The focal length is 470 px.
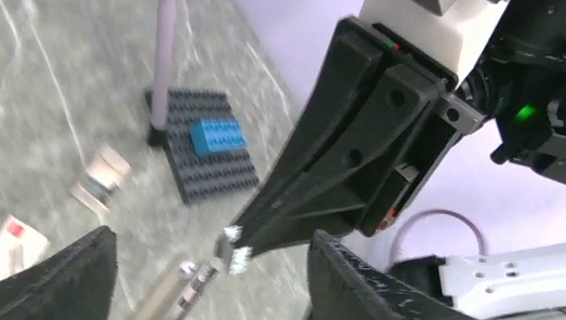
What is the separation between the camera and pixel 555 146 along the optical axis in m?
0.277

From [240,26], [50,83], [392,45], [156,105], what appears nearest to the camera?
[392,45]

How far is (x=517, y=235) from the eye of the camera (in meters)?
0.780

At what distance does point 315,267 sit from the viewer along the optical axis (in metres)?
0.135

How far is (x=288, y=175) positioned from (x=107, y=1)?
0.364 meters

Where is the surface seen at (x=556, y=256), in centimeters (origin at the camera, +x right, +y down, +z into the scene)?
(26.6, 9.5, 48.2)

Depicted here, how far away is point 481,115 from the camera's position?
0.691 ft

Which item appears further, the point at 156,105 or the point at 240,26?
the point at 240,26

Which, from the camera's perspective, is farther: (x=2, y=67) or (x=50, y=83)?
(x=50, y=83)

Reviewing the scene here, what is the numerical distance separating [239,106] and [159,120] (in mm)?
195

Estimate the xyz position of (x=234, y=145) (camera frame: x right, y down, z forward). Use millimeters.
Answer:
(-55, -16, 516)

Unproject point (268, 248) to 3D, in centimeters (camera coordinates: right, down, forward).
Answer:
(-0.8, 4.6, 24.3)

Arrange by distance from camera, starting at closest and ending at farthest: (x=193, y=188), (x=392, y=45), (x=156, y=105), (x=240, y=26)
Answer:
(x=392, y=45), (x=156, y=105), (x=193, y=188), (x=240, y=26)

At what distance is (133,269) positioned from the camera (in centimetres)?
38.0

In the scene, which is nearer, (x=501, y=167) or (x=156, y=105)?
(x=156, y=105)

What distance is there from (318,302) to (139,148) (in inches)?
13.75

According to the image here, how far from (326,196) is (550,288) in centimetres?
34.6

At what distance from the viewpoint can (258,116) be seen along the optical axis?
0.643 metres

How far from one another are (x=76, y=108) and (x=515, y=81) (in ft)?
1.097

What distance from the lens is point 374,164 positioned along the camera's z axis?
0.769ft

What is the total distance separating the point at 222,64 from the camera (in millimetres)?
624

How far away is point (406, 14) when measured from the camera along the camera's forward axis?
0.212 metres

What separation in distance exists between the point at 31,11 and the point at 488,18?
37.1 centimetres
